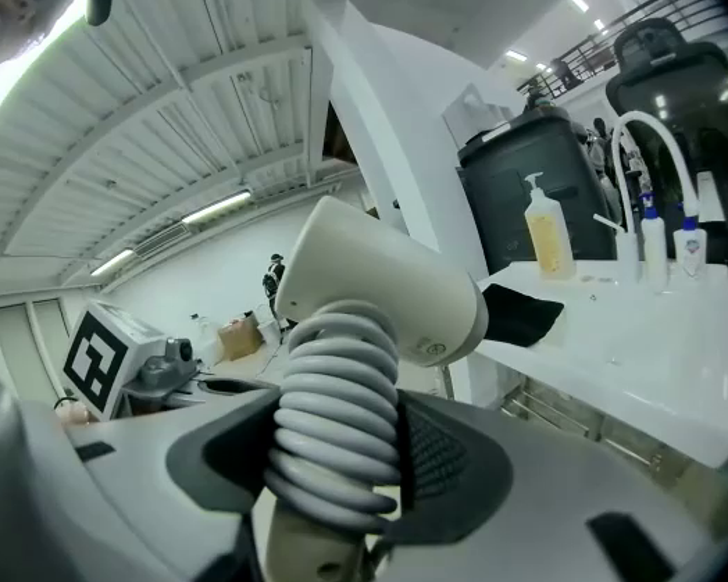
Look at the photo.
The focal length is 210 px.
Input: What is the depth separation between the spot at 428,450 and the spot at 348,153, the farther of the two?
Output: Just about 9.6 ft.
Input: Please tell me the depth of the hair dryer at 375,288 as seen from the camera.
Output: Close to 0.3 ft.
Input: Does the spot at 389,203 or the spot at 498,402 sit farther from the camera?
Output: Farther: the spot at 389,203
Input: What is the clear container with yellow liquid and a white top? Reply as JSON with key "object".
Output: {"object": "pump bottle"}
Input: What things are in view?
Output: Hair dryer, coiled cord, sink, faucet, bottles, black bin, chair, marker cube, ceiling lights
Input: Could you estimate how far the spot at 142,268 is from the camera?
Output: Estimated at 9.4 ft.
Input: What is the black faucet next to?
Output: The faucet is white; it's by pump bottles.
